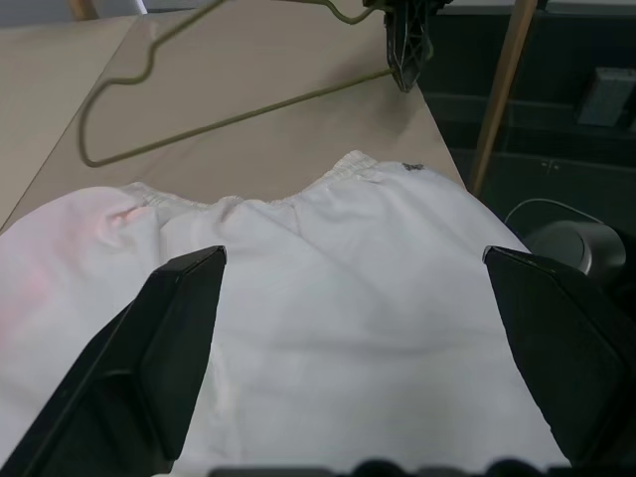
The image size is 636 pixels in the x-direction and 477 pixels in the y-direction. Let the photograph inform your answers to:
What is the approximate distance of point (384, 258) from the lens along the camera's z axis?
255 mm

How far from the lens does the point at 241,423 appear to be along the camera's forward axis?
0.622 feet

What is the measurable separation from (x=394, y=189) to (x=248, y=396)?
173 millimetres

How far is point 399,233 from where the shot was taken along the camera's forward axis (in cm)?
26.6

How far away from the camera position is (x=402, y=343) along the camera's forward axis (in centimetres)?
21.5

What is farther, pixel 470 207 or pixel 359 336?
pixel 470 207

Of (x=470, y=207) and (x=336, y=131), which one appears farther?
(x=336, y=131)

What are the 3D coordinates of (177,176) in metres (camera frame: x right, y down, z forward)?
(-0.122, -0.058, 0.343)

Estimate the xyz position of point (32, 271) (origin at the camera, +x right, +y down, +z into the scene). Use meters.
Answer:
(-0.183, 0.019, 0.249)

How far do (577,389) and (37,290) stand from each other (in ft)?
0.916

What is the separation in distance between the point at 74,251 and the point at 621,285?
0.424 metres

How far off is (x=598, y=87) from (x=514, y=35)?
734 mm

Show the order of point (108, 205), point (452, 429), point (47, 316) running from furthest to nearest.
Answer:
point (108, 205), point (47, 316), point (452, 429)

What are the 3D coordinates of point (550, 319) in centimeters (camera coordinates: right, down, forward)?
(4.6, 1.5, 7.7)

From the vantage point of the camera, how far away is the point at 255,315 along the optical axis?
0.226 metres

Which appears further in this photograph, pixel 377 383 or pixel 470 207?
pixel 470 207

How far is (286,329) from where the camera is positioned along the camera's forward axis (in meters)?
0.221

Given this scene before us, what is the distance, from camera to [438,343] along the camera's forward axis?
0.213 m

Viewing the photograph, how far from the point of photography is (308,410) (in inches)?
7.62

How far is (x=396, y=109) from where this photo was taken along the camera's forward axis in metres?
0.382

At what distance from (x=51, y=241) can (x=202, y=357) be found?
0.772ft

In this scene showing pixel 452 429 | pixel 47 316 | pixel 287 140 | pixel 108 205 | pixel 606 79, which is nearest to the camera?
pixel 452 429

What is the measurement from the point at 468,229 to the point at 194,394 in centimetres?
22.1
